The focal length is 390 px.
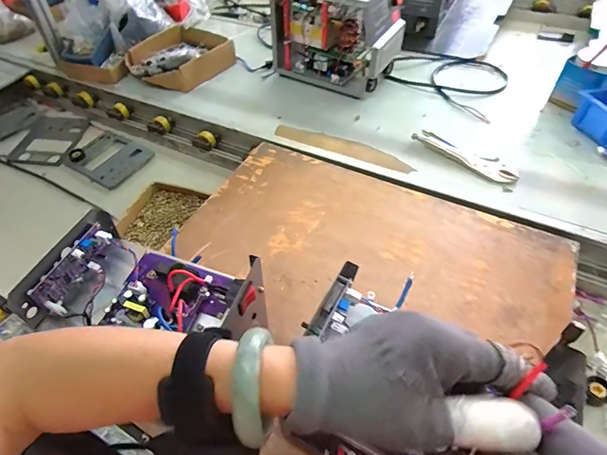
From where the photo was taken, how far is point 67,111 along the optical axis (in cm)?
114.3

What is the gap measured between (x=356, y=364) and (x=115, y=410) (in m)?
0.169

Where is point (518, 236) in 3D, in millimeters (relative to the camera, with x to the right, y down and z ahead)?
(371, 15, 705)

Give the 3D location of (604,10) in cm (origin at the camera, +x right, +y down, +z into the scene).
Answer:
(95.5, -69.3, 132.0)

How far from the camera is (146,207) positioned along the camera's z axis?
0.823 meters

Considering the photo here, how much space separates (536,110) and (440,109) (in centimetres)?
25.1

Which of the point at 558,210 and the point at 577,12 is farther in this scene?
the point at 577,12

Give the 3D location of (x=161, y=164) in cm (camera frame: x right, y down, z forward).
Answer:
(-36.5, -16.1, 97.0)

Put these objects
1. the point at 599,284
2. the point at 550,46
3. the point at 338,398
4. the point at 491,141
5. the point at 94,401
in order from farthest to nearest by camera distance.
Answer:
the point at 550,46, the point at 491,141, the point at 599,284, the point at 94,401, the point at 338,398

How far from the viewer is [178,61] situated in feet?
3.438

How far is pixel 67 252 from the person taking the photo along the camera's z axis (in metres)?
0.442

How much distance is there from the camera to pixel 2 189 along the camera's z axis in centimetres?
100.7

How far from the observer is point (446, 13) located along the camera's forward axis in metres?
1.314

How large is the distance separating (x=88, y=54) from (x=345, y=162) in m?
0.817

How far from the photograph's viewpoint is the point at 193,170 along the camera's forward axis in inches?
37.33

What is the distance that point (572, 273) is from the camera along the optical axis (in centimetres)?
65.0

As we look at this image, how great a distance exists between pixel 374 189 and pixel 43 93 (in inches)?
41.58

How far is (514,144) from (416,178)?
23.3cm

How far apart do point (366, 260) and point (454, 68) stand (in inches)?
27.42

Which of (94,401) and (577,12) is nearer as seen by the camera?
(94,401)

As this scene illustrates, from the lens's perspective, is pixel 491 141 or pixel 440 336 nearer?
pixel 440 336

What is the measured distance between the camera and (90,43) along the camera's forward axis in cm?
107.2

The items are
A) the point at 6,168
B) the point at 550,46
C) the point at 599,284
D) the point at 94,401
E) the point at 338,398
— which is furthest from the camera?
the point at 550,46
